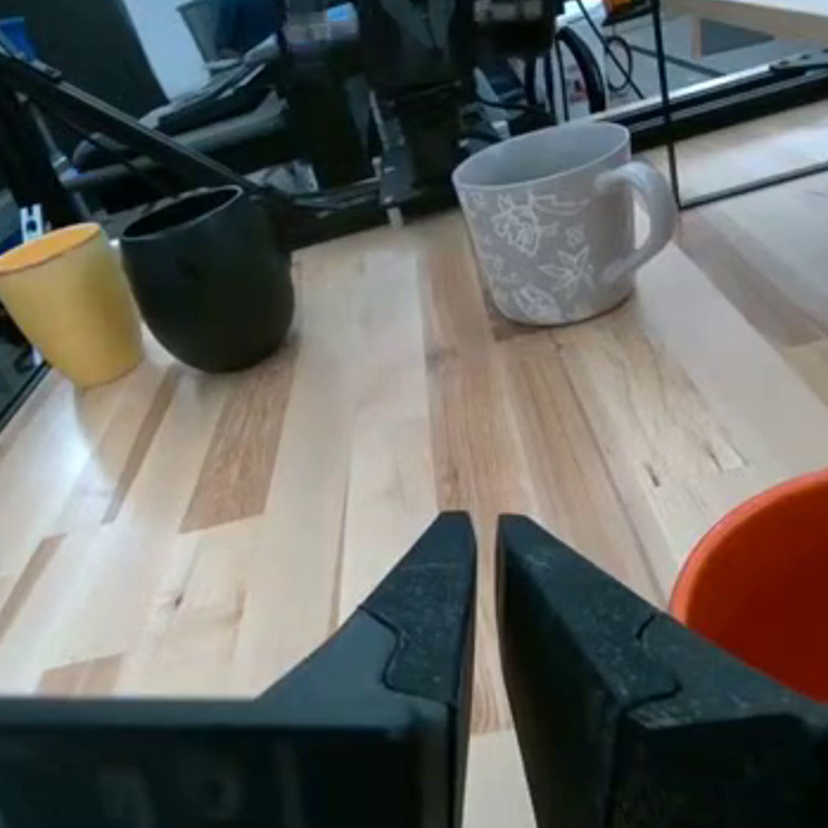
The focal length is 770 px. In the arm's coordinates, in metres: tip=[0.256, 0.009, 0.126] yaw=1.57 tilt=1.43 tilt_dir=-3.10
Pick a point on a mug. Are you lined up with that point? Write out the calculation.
Mug: pixel (549, 183)
Going straight down, the gripper lands: below the picture
Offset right in the picture ≈ 0.052 m
Offset up in the picture ≈ 0.331 m
Picture right, in the arm's axes = (cos(yaw), sin(yaw)) = (cos(1.57), sin(1.57)) = (0.001, 1.000)
Picture up, in the arm's axes = (-sin(yaw), cos(yaw)) = (-1.000, 0.001)
Move = offset right * picture right + offset up * picture up = 0.052 * (0.001, 1.000) + 0.331 * (-1.000, 0.001) = (-0.331, 0.052) m
Target = tip + move = (0.256, 0.009) + (-0.331, 0.052) = (-0.075, 0.061) m
Distance to move = sqrt((-0.331)^2 + 0.052^2) = 0.335 m
Lined up (within 0.02 m)? 0.335 >= 0.02, so no
